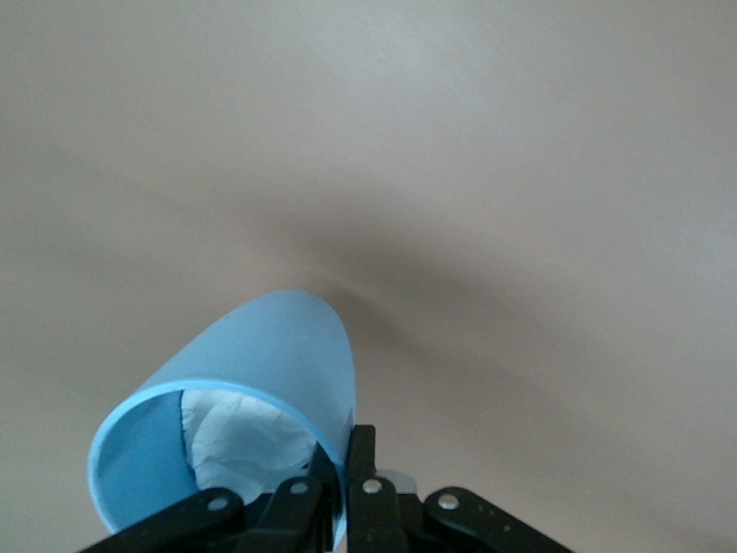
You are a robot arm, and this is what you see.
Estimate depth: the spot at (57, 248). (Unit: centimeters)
32.7 cm

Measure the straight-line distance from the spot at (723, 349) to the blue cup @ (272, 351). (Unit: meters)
0.337 m

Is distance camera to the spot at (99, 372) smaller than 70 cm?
yes

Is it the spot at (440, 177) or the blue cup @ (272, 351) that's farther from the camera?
the spot at (440, 177)

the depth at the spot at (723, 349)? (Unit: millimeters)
323 mm

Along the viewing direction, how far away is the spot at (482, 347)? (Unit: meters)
0.332 m

